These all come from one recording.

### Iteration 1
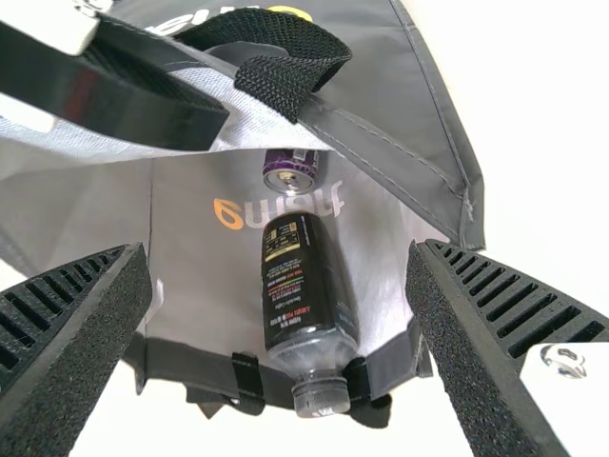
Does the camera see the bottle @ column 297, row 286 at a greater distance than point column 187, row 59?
Yes
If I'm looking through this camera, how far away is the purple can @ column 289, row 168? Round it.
0.35 meters
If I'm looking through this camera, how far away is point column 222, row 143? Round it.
0.19 meters
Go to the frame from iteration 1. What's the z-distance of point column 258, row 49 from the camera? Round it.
0.21 meters
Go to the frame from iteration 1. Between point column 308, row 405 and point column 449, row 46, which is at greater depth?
Point column 449, row 46

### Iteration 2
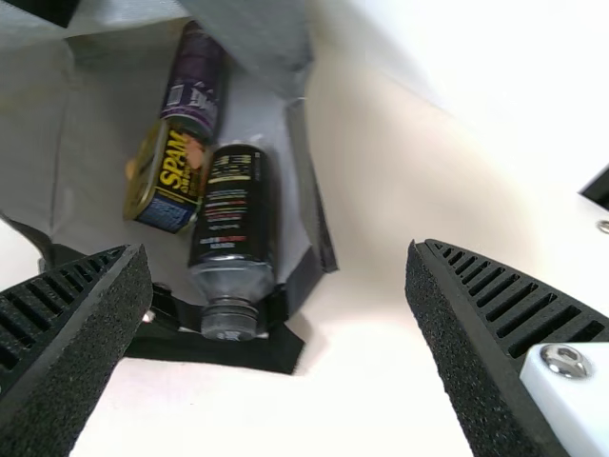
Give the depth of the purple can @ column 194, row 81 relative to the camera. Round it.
0.38 meters
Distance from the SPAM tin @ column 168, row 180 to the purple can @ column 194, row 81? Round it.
0.12 meters
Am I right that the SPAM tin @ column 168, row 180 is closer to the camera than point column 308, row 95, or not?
Yes
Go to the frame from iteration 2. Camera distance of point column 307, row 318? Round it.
0.32 meters
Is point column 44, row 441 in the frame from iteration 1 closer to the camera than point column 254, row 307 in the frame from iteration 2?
Yes

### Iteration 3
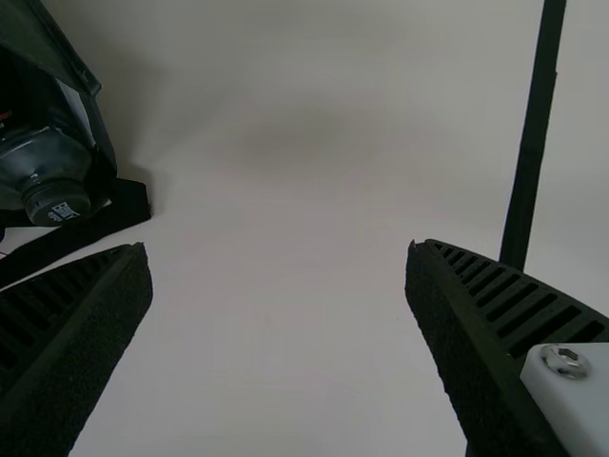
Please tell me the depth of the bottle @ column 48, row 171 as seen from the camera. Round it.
0.27 meters
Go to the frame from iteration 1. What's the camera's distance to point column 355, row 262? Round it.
0.32 meters
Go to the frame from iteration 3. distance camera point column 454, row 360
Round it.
0.08 meters
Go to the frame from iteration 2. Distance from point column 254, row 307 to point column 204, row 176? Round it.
0.14 meters
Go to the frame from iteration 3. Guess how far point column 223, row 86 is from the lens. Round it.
0.32 meters
